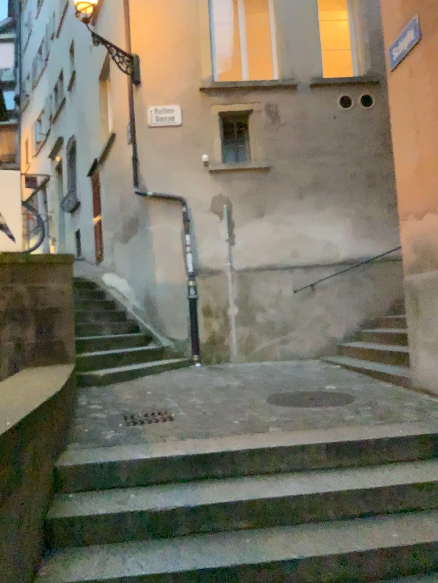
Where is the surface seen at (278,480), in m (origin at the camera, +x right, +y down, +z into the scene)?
(0.32, 1.03, 2.58)

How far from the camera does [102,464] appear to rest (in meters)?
2.70

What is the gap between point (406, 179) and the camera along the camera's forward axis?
13.5ft

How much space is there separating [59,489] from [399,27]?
429cm

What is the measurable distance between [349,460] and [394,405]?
95 centimetres

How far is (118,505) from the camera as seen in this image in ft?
7.87

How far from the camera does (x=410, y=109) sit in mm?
3994

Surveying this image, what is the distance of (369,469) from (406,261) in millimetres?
2175

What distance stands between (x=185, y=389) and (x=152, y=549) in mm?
2548

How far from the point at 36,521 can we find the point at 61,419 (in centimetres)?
69

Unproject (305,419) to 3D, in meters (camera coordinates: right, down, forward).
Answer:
(0.59, 0.90, 3.28)

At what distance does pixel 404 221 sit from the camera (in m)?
4.23

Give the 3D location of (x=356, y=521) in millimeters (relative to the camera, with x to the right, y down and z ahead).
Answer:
(671, 1153, 2381)

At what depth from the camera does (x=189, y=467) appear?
2.73 m

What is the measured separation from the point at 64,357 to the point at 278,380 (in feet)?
7.06

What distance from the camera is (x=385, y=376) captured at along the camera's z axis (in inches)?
185

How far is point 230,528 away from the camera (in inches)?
93.2

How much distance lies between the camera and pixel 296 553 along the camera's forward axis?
215 cm
